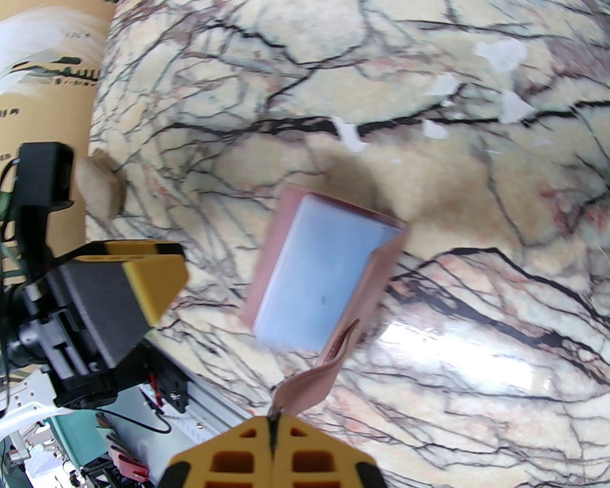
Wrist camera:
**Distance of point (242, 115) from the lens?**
About 25.0 centimeters

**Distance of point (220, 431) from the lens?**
About 33.0 centimeters

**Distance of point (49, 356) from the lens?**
About 13.7 centimeters

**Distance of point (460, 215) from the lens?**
About 15.9 centimeters

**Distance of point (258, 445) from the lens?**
About 6.6 centimeters

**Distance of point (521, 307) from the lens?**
About 13.9 centimeters

